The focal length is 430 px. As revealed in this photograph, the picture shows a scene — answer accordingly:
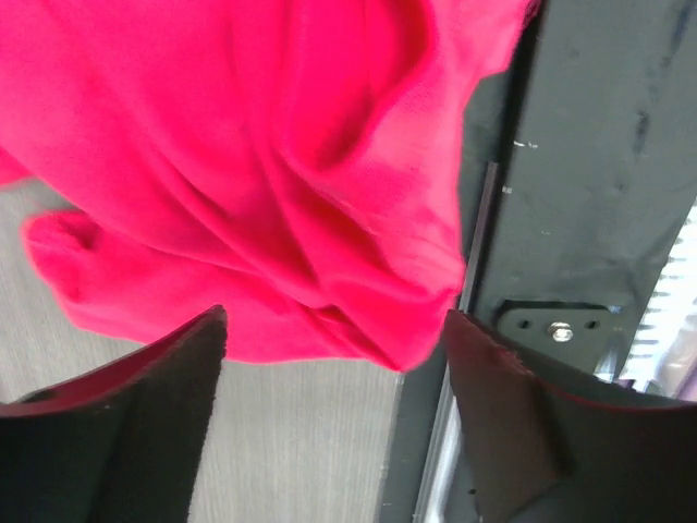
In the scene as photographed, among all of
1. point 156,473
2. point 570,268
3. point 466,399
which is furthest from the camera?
point 570,268

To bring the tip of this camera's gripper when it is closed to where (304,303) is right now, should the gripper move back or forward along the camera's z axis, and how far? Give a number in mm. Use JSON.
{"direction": "forward", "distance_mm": 43}

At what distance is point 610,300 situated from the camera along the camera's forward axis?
24.0cm

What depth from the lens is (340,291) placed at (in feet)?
0.56

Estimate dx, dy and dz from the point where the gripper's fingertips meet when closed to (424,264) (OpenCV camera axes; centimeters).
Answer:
(3.3, -1.8, 2.3)

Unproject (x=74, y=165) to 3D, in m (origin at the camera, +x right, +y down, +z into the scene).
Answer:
(-0.096, -0.034, 0.147)

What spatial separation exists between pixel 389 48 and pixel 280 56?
35 millimetres

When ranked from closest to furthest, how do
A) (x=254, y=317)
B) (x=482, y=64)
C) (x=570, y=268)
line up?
(x=482, y=64)
(x=254, y=317)
(x=570, y=268)

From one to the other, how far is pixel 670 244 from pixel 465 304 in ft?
0.37

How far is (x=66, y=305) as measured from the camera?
18.6 cm

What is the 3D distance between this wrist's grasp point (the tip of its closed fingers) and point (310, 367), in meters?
0.11

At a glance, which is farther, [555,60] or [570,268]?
[570,268]

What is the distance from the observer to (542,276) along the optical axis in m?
0.23

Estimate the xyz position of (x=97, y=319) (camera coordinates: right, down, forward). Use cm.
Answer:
(-11.4, 2.5, 19.2)

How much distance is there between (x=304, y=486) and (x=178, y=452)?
0.736 ft

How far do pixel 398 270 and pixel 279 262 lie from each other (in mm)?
48

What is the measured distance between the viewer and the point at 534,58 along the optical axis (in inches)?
7.27

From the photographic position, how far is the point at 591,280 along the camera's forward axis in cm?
23.4

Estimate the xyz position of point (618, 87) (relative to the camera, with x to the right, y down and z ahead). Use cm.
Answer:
(12.1, -7.9, 19.1)

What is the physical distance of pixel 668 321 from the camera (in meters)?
0.25

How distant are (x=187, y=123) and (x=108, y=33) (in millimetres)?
34

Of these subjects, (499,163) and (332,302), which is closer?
(332,302)

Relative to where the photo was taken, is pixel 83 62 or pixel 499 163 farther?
pixel 499 163

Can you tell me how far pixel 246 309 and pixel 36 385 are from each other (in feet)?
0.47

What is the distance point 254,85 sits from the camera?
138mm

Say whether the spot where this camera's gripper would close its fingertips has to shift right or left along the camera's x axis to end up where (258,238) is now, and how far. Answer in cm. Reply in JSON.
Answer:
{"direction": "left", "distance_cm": 3.2}

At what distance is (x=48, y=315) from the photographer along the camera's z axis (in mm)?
221
